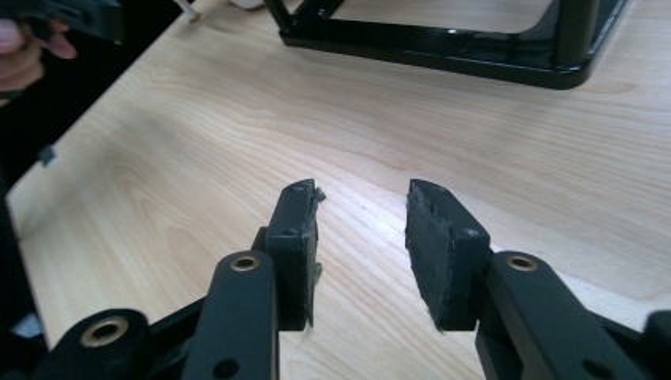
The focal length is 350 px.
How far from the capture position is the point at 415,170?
21.3 cm

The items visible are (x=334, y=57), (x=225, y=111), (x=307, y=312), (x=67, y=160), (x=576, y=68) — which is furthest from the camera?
(x=67, y=160)

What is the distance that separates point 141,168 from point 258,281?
334 millimetres

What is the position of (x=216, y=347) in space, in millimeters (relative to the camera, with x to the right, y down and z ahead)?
(-18, 24, 51)

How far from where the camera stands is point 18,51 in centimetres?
27.2

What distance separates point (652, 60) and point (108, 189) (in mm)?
444

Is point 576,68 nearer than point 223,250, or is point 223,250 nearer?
point 576,68

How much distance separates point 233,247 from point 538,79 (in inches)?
8.79

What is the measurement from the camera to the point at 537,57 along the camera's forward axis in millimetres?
203

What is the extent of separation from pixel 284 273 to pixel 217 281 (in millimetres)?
15

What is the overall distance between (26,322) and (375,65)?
428 millimetres

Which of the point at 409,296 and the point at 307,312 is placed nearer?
the point at 307,312

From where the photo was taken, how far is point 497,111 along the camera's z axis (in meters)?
0.210

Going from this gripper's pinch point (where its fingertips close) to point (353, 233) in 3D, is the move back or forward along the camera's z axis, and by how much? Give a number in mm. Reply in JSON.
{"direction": "forward", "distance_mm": 96}

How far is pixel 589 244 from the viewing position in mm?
155

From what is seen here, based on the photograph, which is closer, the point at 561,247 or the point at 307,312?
the point at 307,312

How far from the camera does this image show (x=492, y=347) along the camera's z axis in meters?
0.068

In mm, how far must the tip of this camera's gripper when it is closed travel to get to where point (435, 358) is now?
92

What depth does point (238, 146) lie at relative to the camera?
0.297 metres

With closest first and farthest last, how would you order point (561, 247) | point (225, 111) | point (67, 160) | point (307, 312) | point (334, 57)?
1. point (307, 312)
2. point (561, 247)
3. point (334, 57)
4. point (225, 111)
5. point (67, 160)

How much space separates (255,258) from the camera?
0.073 meters

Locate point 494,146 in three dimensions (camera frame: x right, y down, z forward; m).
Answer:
(0.092, -0.025, 0.198)

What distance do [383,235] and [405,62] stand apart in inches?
5.50

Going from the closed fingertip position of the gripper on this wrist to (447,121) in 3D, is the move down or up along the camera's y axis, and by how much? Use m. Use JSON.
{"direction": "up", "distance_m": 0.051}

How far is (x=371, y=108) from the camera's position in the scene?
25.5 cm

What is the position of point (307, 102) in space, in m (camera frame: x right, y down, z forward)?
(-0.022, -0.073, 0.289)

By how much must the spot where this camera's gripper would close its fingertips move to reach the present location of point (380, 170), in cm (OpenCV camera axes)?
(2.1, -1.9, 11.1)
